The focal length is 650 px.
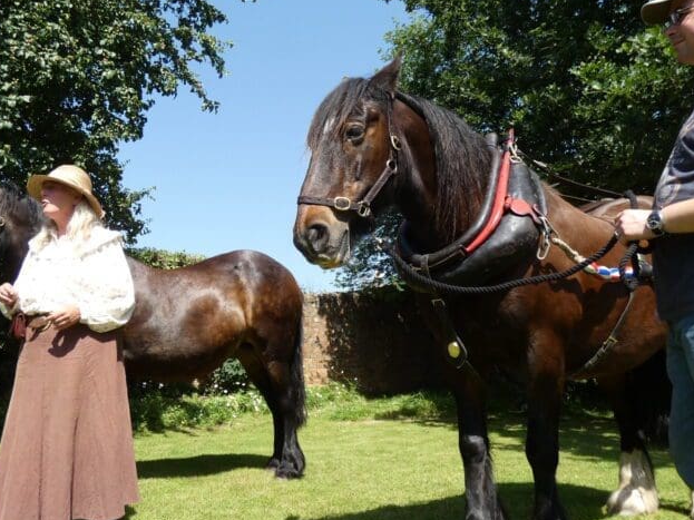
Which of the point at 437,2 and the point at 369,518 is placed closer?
the point at 369,518

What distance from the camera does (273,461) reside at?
585cm

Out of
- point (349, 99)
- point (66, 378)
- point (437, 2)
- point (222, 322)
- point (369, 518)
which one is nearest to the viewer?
point (349, 99)

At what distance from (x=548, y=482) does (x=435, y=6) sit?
10.9 meters

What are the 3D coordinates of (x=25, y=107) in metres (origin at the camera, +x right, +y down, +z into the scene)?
(-4.21, -1.99, 8.27)

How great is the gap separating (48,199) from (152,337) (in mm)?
1958

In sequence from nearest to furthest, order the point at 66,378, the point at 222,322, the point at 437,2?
1. the point at 66,378
2. the point at 222,322
3. the point at 437,2

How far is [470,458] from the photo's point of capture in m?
3.22

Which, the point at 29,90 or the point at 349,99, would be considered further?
the point at 29,90

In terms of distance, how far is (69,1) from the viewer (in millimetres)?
8571

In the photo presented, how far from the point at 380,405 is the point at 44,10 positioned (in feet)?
29.4

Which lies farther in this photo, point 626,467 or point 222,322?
point 222,322

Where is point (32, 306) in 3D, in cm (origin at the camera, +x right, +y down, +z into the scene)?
(-167, 25, 335)

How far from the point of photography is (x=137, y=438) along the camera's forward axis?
28.7ft

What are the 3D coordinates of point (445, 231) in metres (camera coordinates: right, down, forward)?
(0.44, -0.13, 2.96)

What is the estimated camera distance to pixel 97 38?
360 inches

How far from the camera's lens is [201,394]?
11528 millimetres

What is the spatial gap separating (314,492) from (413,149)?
120 inches

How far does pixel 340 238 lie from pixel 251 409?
9424mm

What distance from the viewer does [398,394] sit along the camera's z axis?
14.6 metres

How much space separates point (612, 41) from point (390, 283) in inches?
261

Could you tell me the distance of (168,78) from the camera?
10.3 metres

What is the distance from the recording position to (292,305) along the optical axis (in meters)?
6.10
